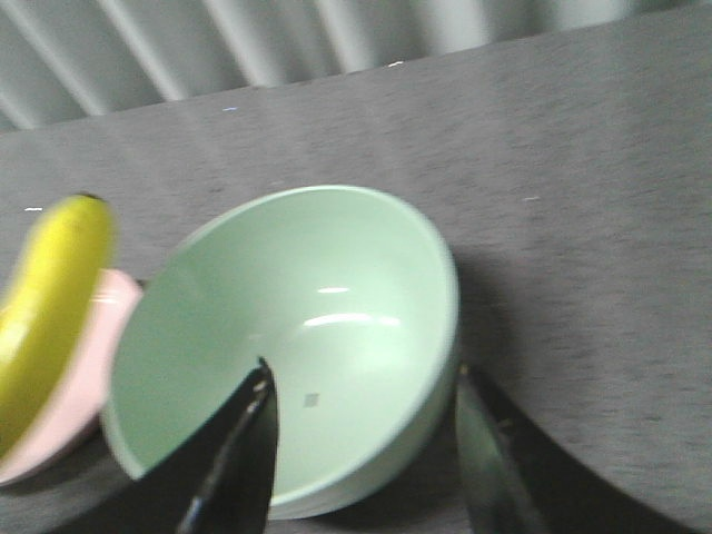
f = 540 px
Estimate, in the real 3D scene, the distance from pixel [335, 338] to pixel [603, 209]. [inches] Roughly 8.1 in in a straight line.
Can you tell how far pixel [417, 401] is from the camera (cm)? The depth is 22.4 cm.
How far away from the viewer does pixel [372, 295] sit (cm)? 36.2 cm.
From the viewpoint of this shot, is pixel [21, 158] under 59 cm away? no
